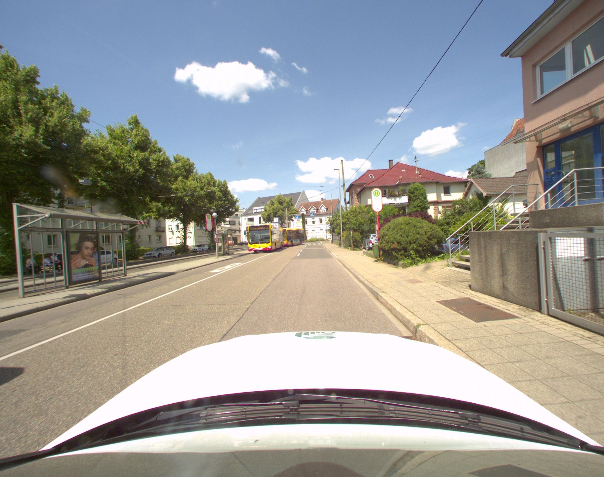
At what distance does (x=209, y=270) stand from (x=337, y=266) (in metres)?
6.52

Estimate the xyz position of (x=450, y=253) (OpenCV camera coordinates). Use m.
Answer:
(4.98, 0.49, 8.14)

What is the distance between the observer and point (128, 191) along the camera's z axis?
26.5m

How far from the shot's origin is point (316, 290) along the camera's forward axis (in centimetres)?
706

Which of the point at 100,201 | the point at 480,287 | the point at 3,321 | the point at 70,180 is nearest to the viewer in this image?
the point at 480,287

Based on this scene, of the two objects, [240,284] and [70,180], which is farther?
[70,180]

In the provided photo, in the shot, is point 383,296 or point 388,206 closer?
point 383,296

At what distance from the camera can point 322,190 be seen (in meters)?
29.4

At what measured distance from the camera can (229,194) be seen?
47604 millimetres

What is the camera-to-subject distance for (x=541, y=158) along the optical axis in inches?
315

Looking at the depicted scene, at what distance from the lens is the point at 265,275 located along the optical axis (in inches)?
406

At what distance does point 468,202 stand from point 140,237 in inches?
1964

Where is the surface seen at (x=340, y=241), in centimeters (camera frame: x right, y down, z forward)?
(449, 39, 2841)

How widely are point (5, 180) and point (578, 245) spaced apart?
25.1 meters

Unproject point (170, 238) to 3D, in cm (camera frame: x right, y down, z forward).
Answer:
(-3166, -5, 6132)

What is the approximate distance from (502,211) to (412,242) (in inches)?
988

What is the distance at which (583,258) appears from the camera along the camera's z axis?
11.3 ft

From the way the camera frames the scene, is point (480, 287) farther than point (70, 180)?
No

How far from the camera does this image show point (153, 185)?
28214mm

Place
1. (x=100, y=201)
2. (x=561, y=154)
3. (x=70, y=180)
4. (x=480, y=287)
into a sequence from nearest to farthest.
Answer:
(x=480, y=287), (x=561, y=154), (x=70, y=180), (x=100, y=201)

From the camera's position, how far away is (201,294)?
23.6 ft

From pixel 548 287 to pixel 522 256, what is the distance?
0.60 meters

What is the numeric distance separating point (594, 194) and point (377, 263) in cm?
707
